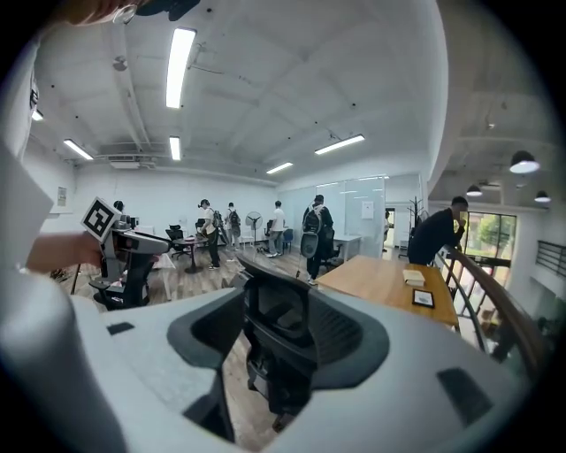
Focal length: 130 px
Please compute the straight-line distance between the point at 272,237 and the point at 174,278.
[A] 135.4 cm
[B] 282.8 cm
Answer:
B
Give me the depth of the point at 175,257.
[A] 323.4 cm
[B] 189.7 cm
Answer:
A
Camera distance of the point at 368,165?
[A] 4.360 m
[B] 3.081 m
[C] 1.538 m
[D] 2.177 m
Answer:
B
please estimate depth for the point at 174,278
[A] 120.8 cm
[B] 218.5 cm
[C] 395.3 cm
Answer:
B
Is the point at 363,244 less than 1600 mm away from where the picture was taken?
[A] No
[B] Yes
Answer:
A
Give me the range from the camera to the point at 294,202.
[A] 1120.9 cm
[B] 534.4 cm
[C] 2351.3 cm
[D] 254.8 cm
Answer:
B
